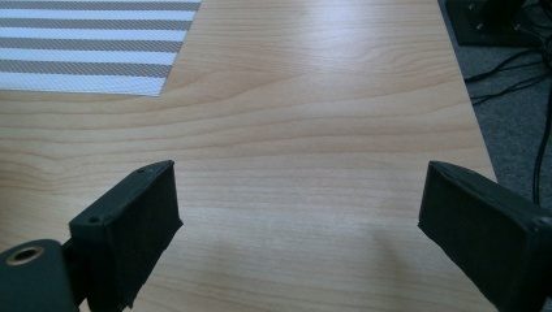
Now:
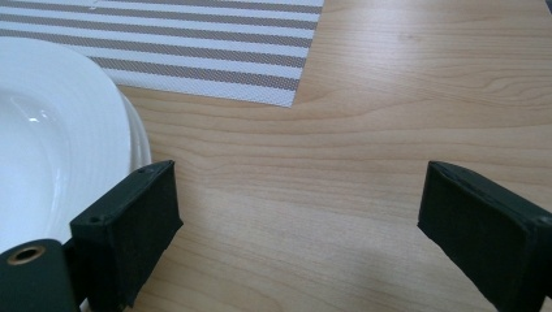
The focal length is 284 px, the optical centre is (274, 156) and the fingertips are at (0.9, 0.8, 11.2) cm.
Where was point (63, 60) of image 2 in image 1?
out of view
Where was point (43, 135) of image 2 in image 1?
out of view
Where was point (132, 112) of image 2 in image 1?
out of view
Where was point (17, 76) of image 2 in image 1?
out of view
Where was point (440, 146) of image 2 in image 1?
[311, 121]
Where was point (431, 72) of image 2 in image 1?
[309, 45]
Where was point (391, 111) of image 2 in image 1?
[263, 89]
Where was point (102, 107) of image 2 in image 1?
out of view
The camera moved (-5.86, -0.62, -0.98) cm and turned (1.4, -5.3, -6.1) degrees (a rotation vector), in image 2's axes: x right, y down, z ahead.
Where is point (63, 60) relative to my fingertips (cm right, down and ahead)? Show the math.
Same point in image 1: out of view, so can't triangulate
Depth ≈ 13.8 cm
Right of the camera ≈ -10.4 cm
Down from the camera ≈ -4.8 cm
From the fingertips = (right, down, depth) − fingertips = (-10.4, -4.8, 13.8) − (0.9, 0.8, 11.2) = (-11.3, -5.6, 2.6) cm
Between the fingers? no
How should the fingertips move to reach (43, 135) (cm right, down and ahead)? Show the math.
Same point in image 1: out of view, so can't triangulate
Depth ≈ 14.1 cm
Right of the camera = (x − centre x) × depth ÷ focal length = (43 − 274) × 14.1 ÷ 284 = -11.5 cm
Down from the camera = (y − centre y) × depth ÷ focal length = (135 − 156) × 14.1 ÷ 284 = -1.0 cm
From the fingertips = (right, down, depth) − fingertips = (-11.5, -1.0, 14.1) − (0.9, 0.8, 11.2) = (-12.4, -1.8, 2.9) cm
Between the fingers? no
